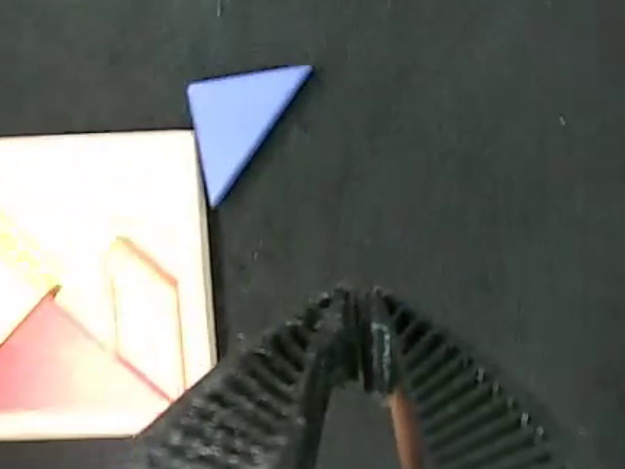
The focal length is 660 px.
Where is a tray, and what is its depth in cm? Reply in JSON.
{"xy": [35, 175], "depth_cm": 26.6}
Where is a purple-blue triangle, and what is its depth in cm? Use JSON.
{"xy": [237, 116], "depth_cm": 25.5}
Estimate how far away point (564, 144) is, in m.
0.261
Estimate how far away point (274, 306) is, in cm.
27.1
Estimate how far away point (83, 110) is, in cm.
26.6
